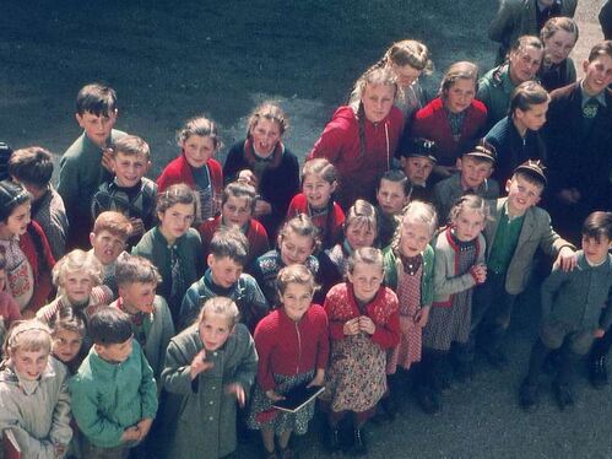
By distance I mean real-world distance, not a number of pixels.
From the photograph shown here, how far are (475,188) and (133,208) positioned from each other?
2322 mm

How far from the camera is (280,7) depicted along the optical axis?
1154cm

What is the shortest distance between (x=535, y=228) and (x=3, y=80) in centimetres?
601

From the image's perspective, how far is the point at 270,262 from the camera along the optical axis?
5540 millimetres

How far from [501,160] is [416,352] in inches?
60.5

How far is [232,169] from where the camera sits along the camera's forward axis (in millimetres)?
6232

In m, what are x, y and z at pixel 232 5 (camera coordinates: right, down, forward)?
(-0.94, -2.85, 11.51)

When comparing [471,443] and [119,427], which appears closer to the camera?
[119,427]

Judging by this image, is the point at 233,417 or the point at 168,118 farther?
the point at 168,118

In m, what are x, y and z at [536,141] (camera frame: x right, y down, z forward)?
(1.65, -0.63, 6.50)

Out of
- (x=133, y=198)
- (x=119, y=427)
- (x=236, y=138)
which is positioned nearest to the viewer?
(x=119, y=427)

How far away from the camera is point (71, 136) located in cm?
862

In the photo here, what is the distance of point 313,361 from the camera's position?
5.35 metres

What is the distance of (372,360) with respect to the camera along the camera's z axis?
218 inches

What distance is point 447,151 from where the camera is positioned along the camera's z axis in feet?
21.6

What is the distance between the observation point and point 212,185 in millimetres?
6113

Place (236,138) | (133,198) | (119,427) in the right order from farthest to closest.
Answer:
(236,138)
(133,198)
(119,427)

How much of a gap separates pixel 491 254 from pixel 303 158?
9.85 ft

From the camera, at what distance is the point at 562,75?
7308 mm

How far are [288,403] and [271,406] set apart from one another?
0.51ft

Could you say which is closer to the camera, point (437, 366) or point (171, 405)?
point (171, 405)

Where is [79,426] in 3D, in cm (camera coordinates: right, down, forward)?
(-122, 105, 482)

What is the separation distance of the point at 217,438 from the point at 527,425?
2.24 m
